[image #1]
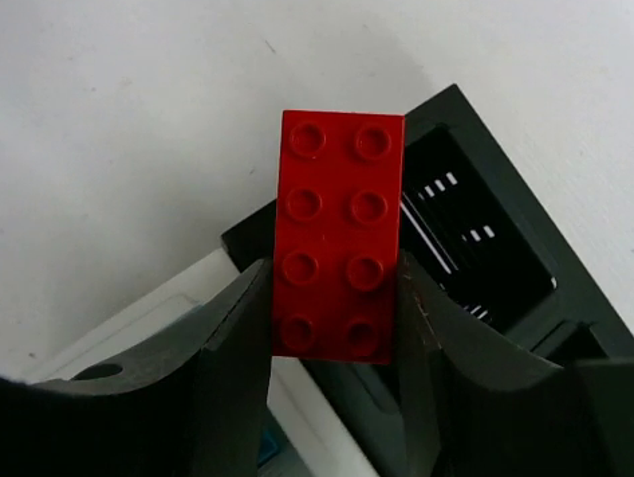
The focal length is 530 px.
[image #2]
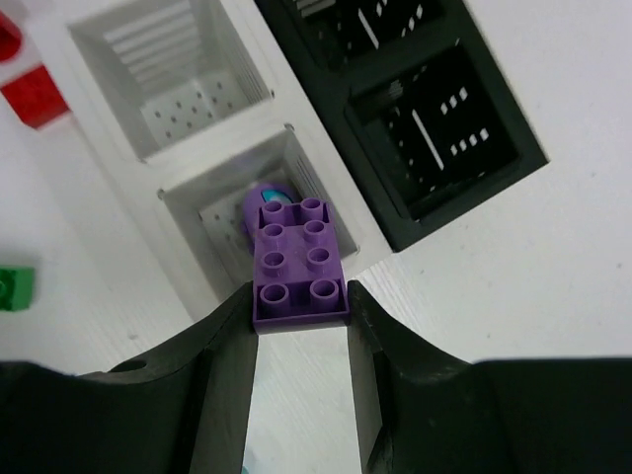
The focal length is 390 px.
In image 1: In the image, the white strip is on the right.
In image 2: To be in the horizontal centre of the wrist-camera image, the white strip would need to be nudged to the left.
